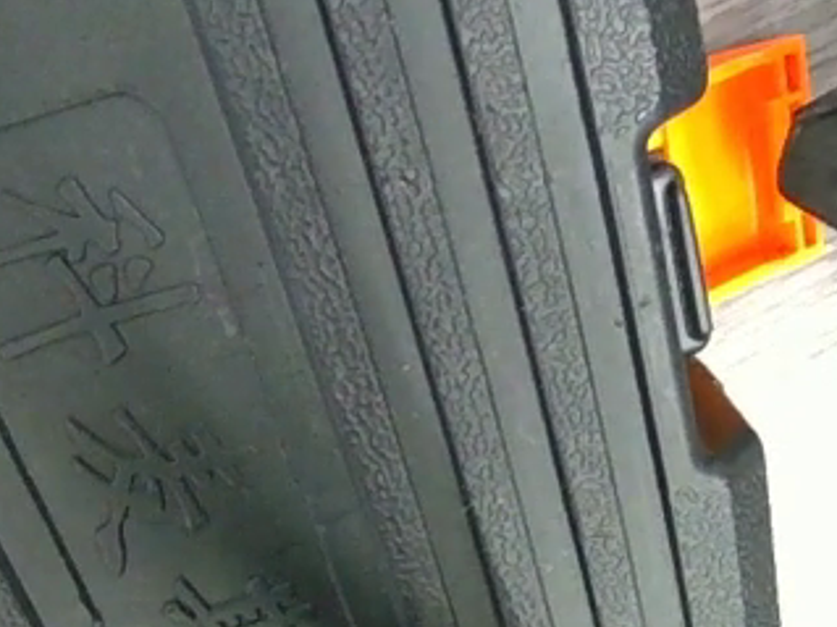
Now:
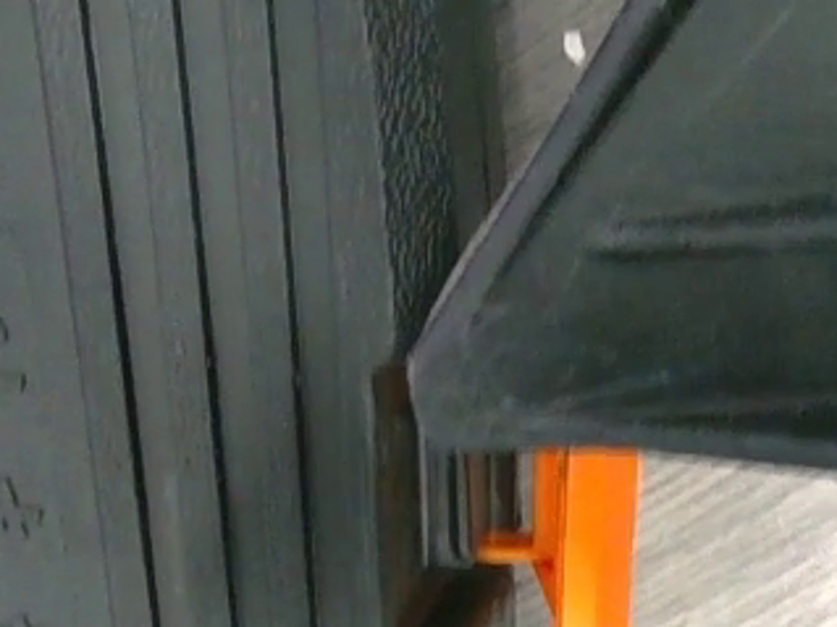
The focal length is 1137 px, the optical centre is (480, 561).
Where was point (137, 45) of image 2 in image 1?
out of view
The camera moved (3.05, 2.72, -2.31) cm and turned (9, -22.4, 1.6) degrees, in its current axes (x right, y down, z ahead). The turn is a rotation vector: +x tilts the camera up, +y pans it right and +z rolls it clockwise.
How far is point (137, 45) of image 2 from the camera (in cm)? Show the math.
Same point in image 1: out of view, so can't triangulate
Depth by eye ≈ 14.2 cm
